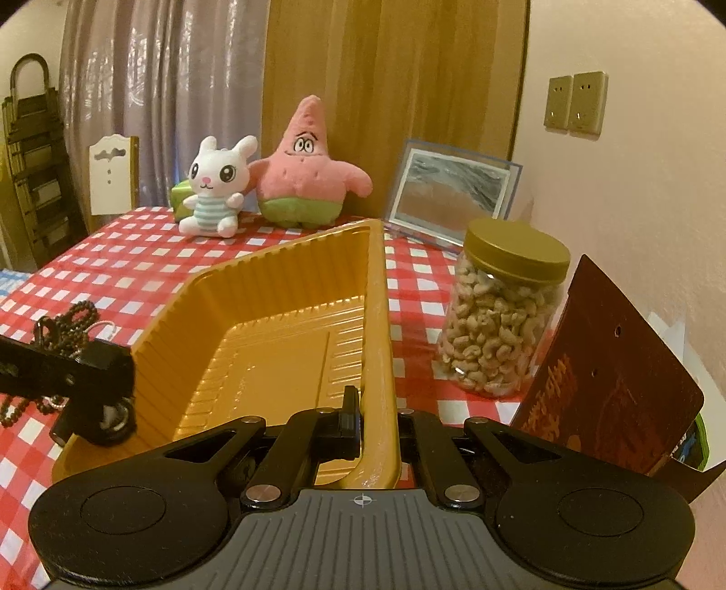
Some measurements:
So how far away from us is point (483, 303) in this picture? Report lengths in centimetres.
25.7 centimetres.
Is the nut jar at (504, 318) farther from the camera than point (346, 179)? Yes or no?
No.
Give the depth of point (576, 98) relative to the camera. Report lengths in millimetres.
305 millimetres.
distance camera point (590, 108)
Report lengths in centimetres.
27.9 centimetres.
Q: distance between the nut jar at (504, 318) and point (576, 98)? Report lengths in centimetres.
33.1 centimetres.
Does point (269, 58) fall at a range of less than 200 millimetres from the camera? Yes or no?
No.
